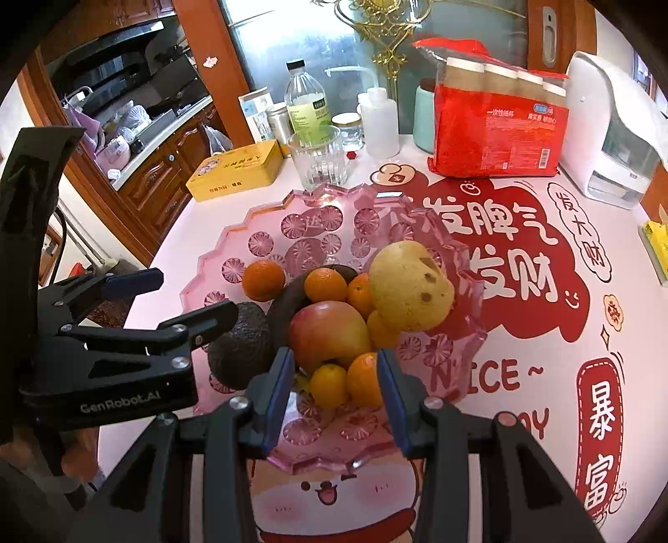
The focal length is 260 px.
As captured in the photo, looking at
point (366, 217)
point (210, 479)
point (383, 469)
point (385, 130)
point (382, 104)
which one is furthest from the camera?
point (385, 130)

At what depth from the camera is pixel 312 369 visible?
0.200 metres

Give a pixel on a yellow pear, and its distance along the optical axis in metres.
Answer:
[411, 288], 0.164 metres

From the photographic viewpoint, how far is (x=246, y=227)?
0.907 ft

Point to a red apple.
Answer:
(330, 334)

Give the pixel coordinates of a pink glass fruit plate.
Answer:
[234, 242]

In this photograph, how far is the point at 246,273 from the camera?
24.6cm

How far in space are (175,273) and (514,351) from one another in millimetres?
470

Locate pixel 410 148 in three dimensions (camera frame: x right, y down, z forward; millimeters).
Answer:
(144, -265, 420)

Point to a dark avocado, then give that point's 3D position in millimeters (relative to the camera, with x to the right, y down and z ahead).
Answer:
(244, 351), at (-69, 49, 183)

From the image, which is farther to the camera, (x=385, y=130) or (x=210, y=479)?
(x=385, y=130)

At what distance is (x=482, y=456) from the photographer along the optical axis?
6.3cm

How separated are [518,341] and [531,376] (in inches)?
1.63

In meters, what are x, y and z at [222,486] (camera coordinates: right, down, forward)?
(-0.028, 0.050, 0.045)

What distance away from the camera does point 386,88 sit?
403 millimetres

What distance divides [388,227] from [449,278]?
90mm

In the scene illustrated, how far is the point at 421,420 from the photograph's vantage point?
7.5cm

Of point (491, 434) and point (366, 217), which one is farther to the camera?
point (366, 217)

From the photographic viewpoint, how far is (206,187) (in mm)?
424

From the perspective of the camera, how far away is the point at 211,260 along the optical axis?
256 mm

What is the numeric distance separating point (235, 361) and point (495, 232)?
1.106ft
